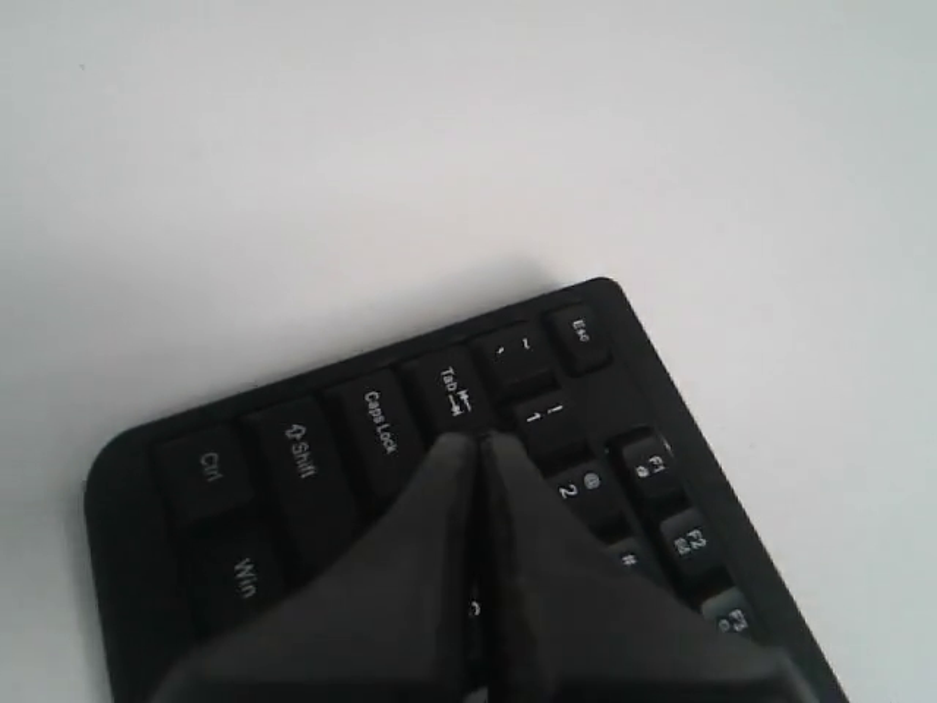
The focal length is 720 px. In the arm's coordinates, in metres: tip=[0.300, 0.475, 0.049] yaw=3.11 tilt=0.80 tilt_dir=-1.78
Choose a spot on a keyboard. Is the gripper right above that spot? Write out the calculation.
Keyboard: at (223, 504)
Going straight down, the gripper lands at: (421, 566)
Gap right in the image ≈ -0.046 m
Gap up in the image ≈ 0.010 m
Image right, in the arm's axes = (cos(yaw), sin(yaw)) = (cos(3.11), sin(3.11)) = (-1.000, 0.032)
Image up, in the arm's axes = (-sin(yaw), cos(yaw)) = (-0.032, -1.000)
Move = gap right · image right + gap up · image up = -0.046 · (-1.000, 0.032) + 0.010 · (-0.032, -1.000) = (0.046, -0.011) m
Goal = tip + move = (0.300, 0.475) + (0.046, -0.011) = (0.346, 0.464) m
Distance to move = √(0.046² + (-0.011)²) = 0.047 m
Lined up (within 0.02 m)? 0.047 ≥ 0.02, so no
